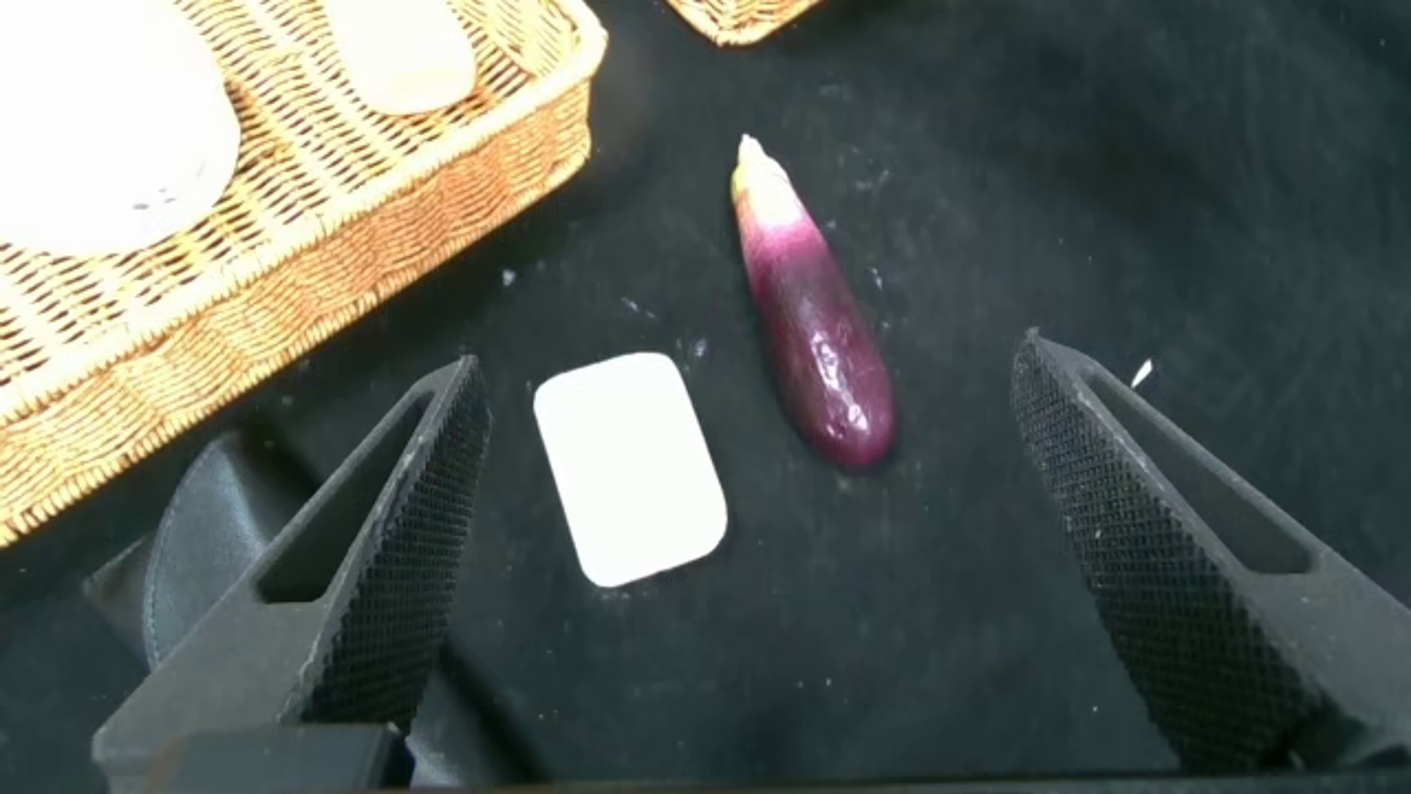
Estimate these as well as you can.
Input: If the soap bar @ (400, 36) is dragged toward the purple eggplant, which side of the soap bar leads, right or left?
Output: Right
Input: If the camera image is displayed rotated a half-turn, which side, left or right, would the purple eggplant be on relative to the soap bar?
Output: Left
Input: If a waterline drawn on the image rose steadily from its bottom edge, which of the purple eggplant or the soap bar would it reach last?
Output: The soap bar
